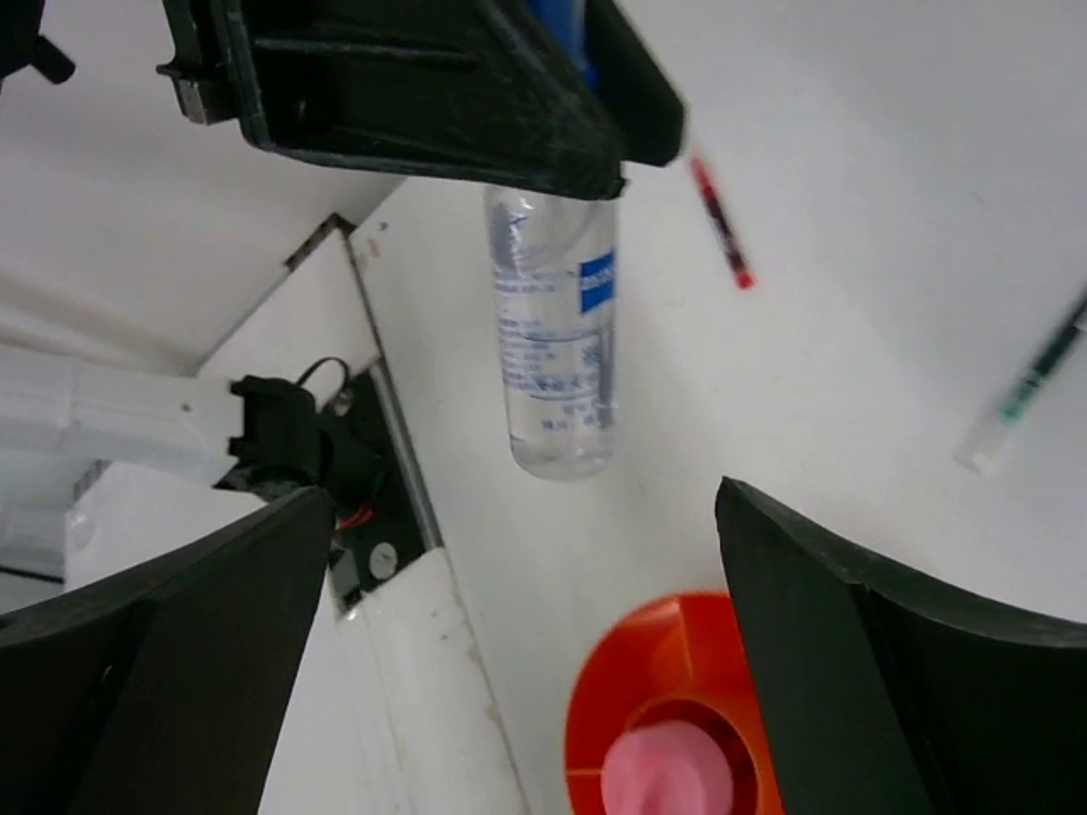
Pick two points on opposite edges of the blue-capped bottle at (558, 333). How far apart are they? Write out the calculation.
True span ≈ 3.0 cm
Opposite edges: (498, 333), (613, 333)
Span in pixels = 613 - 498 = 115 px
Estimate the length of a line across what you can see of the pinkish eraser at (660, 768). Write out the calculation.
True span ≈ 4.9 cm
Opposite edges: (603, 768), (729, 768)
Span in pixels = 729 - 603 = 126 px
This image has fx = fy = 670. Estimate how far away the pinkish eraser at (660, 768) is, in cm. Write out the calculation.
Depth = focal length × true span / span in pixels = 670 × 4.9 / 126 = 26.1 cm
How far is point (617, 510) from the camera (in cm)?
45.2
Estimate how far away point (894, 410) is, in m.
0.368
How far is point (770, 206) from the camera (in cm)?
44.5
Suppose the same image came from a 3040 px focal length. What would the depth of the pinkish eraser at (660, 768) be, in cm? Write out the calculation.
Depth = focal length × true span / span in pixels = 3040 × 4.9 / 126 = 118.2 cm
